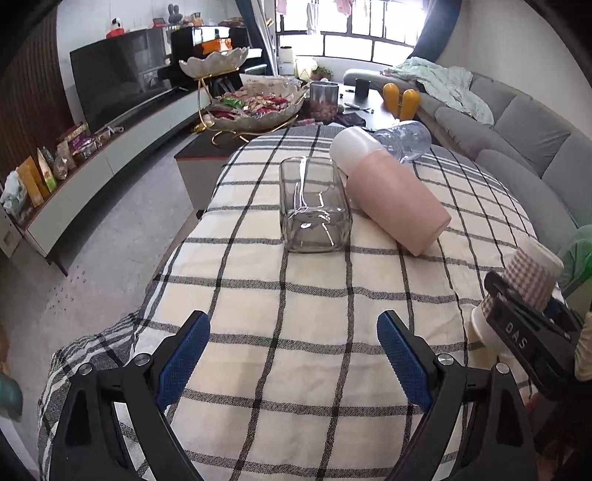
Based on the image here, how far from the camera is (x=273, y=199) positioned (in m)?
0.28

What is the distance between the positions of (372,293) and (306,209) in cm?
9.5

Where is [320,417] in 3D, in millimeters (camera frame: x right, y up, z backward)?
(19, -118, -130)

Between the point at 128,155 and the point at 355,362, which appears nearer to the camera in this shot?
the point at 355,362

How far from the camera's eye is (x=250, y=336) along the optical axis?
0.561 ft

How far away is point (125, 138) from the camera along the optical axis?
1008 mm

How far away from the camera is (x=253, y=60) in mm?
2048

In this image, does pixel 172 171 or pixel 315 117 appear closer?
pixel 315 117

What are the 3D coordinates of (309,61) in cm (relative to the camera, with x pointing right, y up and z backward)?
(30.8, 364.0, -323.7)

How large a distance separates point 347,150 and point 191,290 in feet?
0.81

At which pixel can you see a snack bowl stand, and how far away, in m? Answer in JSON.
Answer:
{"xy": [255, 104], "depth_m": 0.550}

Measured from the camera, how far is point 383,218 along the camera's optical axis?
0.22m

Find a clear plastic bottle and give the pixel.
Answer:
(403, 141)

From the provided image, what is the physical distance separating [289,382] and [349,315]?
0.07 m

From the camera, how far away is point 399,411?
126 mm

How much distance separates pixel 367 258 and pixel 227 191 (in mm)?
197

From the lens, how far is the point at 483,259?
0.21 metres

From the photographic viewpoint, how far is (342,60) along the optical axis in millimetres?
3151

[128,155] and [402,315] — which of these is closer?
[402,315]

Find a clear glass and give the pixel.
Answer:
(315,207)
